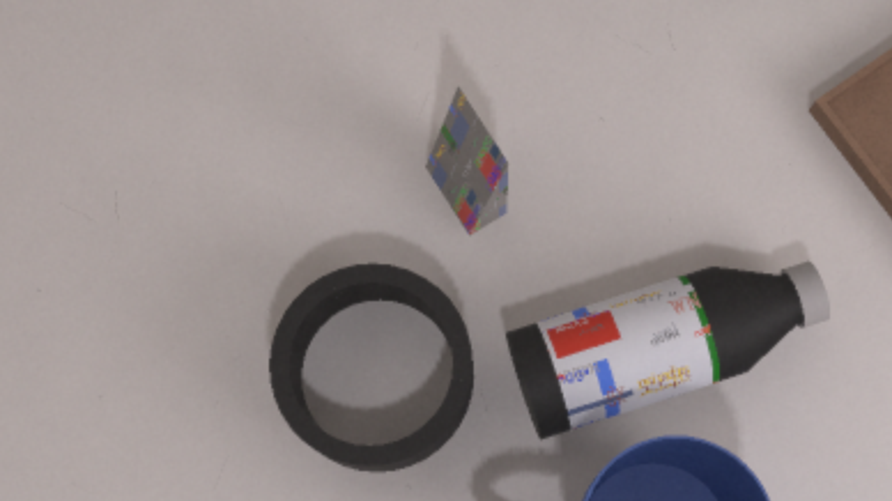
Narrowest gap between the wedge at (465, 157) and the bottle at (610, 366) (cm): 5.8 centimetres
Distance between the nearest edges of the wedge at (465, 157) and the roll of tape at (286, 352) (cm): 3.7 centimetres
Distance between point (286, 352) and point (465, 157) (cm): 12.4 centimetres
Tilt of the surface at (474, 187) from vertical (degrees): 13 degrees
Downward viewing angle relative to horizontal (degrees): 78 degrees
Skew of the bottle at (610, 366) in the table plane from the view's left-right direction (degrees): 18 degrees
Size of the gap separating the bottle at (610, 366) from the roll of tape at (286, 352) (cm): 1.8 centimetres
